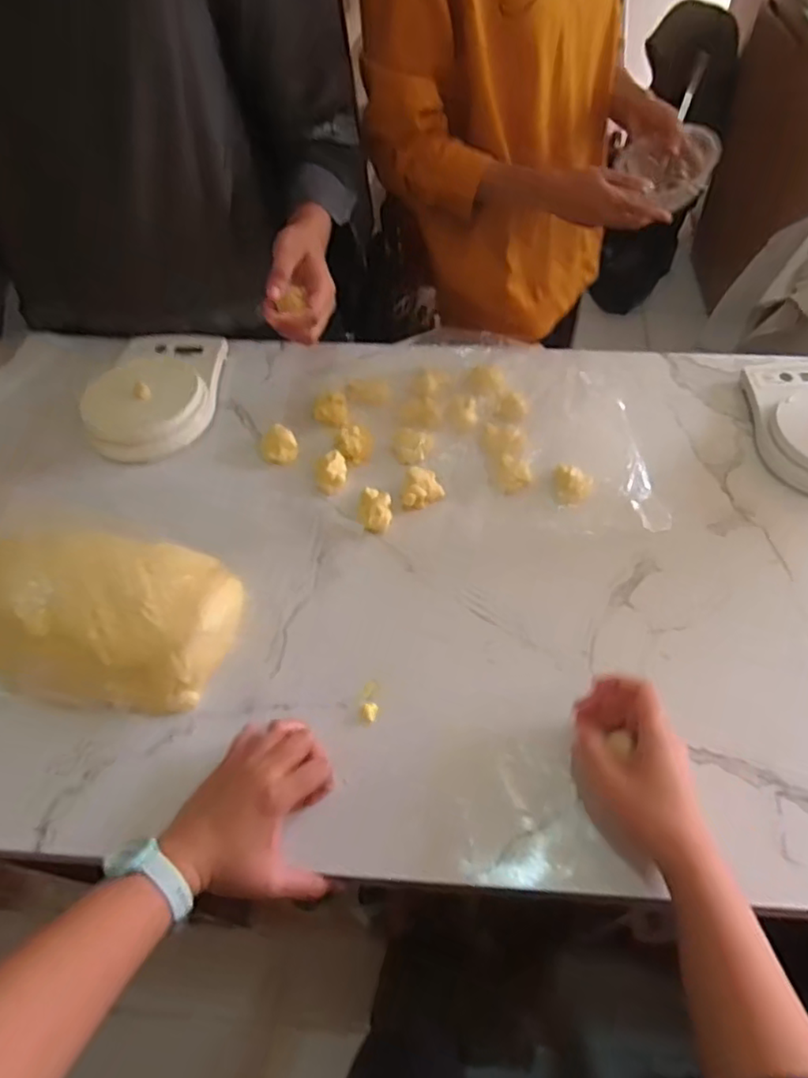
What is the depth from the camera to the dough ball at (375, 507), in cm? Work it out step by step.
Edges: (373, 487), (373, 533)
Actual size across the line of sight ≈ 4.6 cm
Size in pixels = 533 − 487 = 46 px
Focal length ≈ 630 px
Distance from the camera = focal length × actual size / size in pixels = 630 × 4.6 / 46 = 63.0 cm
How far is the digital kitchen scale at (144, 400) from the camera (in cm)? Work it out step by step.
Edges: (79, 400), (217, 400)
Actual size across the line of sight ≈ 16.0 cm
Size in pixels = 217 − 79 = 138 px
Distance from the camera = focal length × actual size / size in pixels = 630 × 16.0 / 138 = 73.0 cm
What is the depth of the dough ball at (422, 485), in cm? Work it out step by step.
Edges: (400, 495), (445, 494)
Actual size across the line of sight ≈ 4.6 cm
Size in pixels = √((445 − 400)² + (495 − 494)²) = 45 px
Distance from the camera = focal length × actual size / size in pixels = 630 × 4.6 / 45 = 64.4 cm
